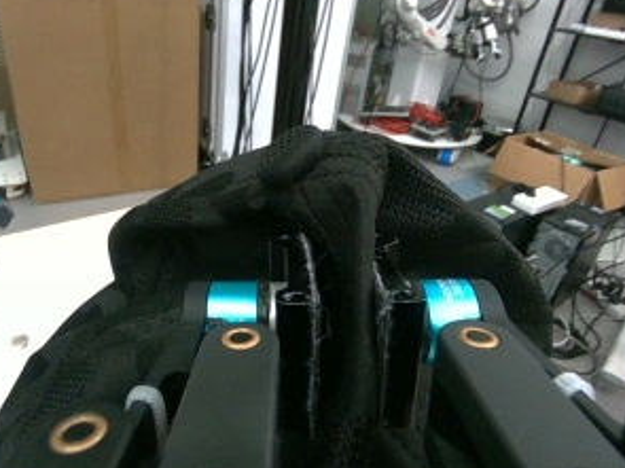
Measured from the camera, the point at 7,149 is 2.117 m away.
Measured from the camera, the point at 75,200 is 2.029 m away.
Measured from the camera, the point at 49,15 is 1.637 m away.
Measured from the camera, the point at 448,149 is 3.053 m away.
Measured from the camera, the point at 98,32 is 1.745 m away.
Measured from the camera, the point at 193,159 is 2.234 m away.
